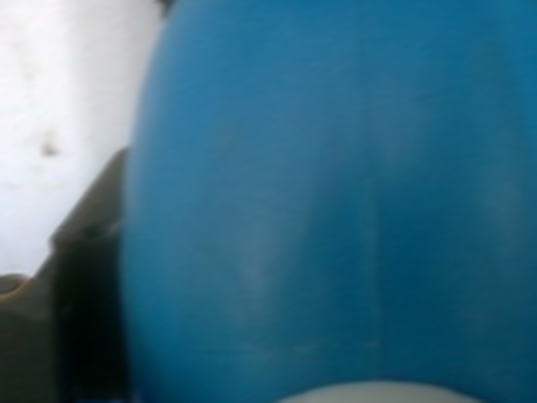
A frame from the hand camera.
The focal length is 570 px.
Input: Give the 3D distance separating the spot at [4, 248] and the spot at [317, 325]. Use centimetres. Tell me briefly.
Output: Estimated: 30.7 centimetres.
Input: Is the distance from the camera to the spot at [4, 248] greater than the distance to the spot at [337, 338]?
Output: yes
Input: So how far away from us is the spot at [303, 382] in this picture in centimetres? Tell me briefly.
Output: Looks like 6.6 centimetres.
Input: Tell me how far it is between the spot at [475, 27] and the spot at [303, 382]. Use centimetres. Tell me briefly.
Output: About 4.7 centimetres, straight-line.
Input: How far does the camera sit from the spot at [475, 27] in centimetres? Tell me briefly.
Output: It's roughly 6.9 centimetres from the lens.
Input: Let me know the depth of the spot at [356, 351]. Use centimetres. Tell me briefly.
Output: That's 6.6 centimetres.
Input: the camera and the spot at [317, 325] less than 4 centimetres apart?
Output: no
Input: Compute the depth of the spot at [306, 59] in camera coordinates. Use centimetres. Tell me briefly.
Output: Looks like 6.8 centimetres.
